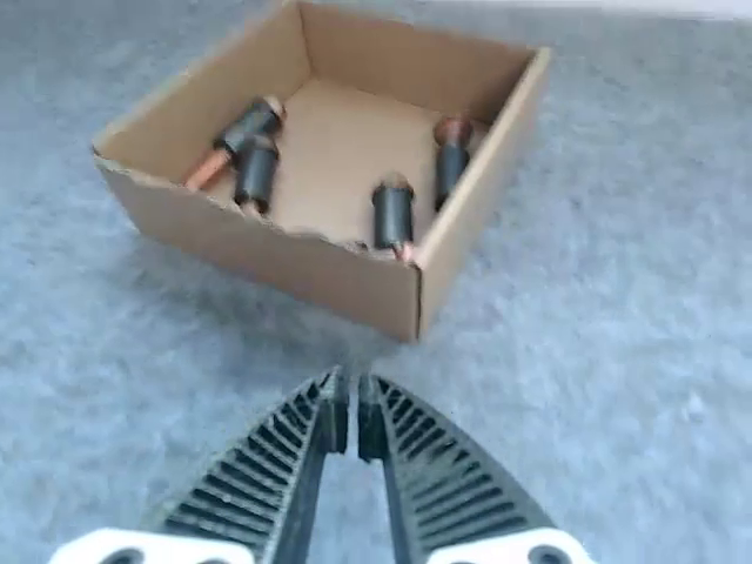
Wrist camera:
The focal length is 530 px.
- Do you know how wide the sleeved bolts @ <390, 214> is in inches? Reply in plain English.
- A grasp on the sleeved bolts @ <390, 214> requires a jaw opening of about 0.7 inches.
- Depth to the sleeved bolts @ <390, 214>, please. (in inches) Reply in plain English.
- The distance from the camera to the sleeved bolts @ <390, 214> is 9.2 inches.
